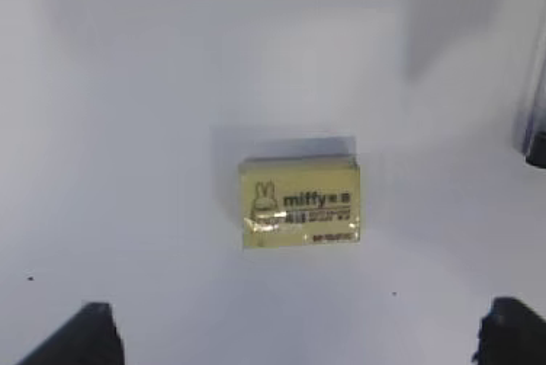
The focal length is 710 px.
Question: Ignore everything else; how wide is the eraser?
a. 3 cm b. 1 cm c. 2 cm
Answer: a

